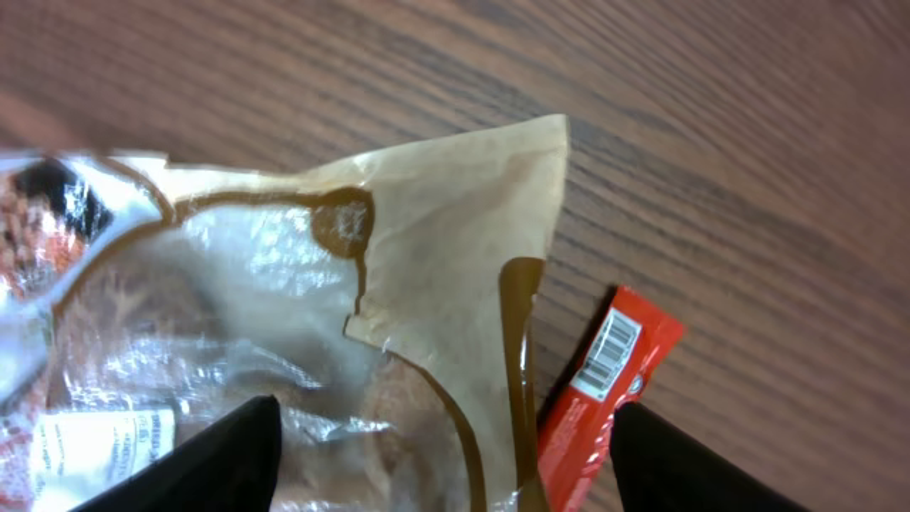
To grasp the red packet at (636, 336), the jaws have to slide right.
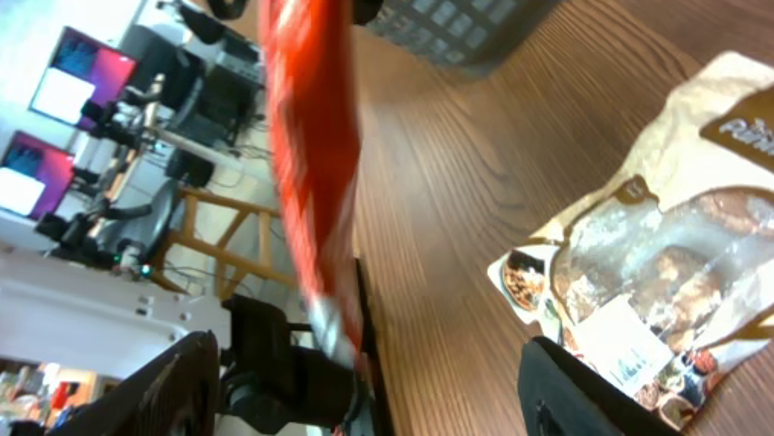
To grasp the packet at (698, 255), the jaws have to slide right.
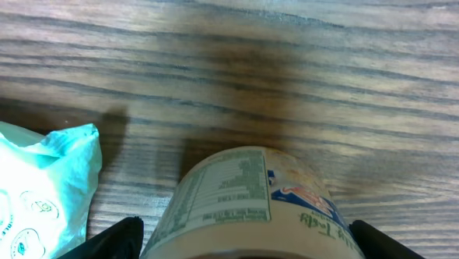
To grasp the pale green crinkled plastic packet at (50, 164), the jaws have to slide left.
